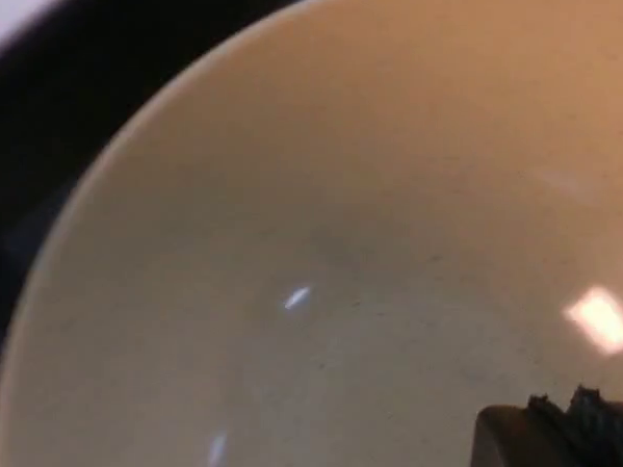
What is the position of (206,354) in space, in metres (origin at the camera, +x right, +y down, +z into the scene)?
(-0.030, 0.034, 0.264)

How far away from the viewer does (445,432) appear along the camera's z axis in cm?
29.2

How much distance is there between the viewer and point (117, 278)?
239mm

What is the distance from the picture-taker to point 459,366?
293 mm

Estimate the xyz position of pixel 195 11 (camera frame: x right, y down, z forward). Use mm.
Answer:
(-41, -79, 332)

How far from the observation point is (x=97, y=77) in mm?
326

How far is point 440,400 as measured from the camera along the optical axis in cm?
29.2

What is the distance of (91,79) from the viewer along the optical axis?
0.325m

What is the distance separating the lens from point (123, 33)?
0.328 meters

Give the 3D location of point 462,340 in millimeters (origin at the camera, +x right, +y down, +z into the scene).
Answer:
(45, 33, 293)

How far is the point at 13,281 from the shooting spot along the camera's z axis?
1.022 ft

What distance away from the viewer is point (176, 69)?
32.6 cm
